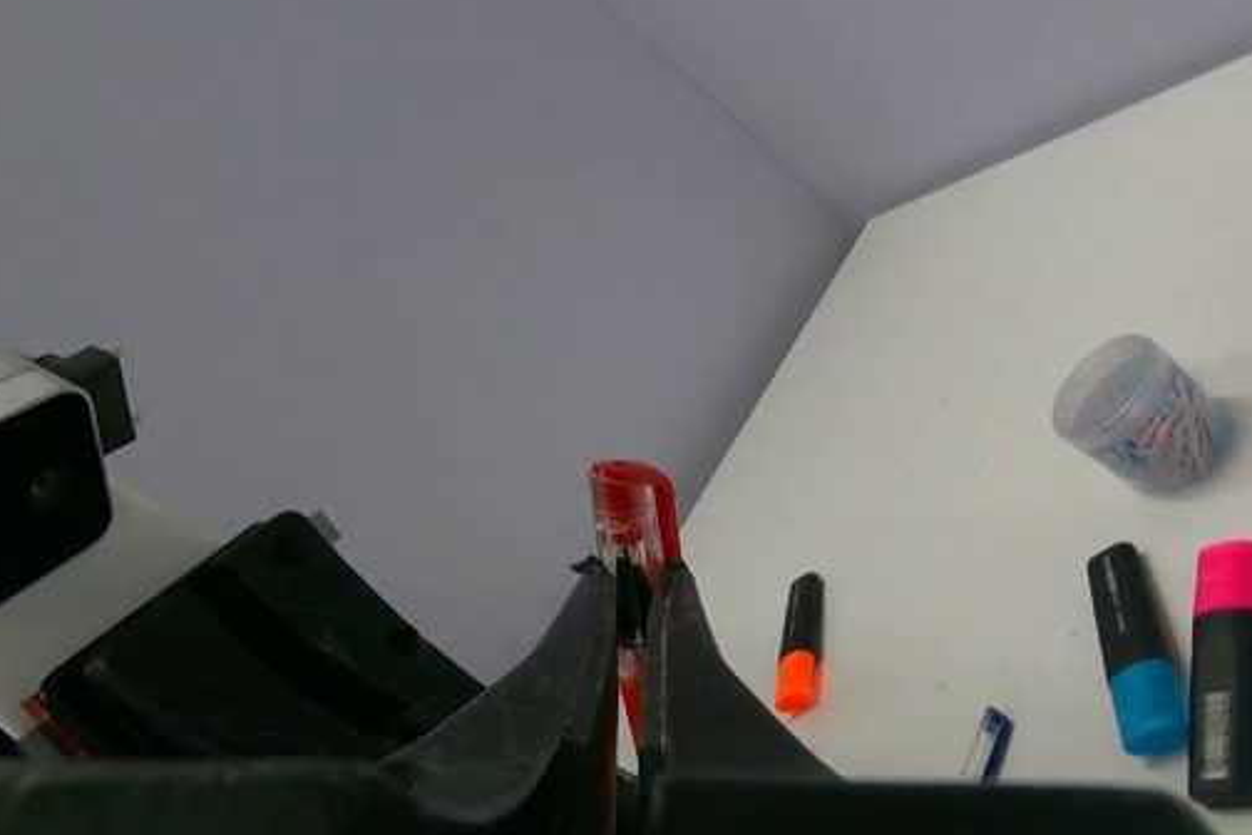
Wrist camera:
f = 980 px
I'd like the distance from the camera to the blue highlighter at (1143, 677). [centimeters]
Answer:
Around 38.0 cm.
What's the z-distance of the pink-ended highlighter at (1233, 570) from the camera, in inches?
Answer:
Around 14.7 in.
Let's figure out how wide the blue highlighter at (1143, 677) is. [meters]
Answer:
Around 0.025 m.
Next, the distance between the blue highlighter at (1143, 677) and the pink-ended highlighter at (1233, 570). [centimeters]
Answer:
Around 5.4 cm.
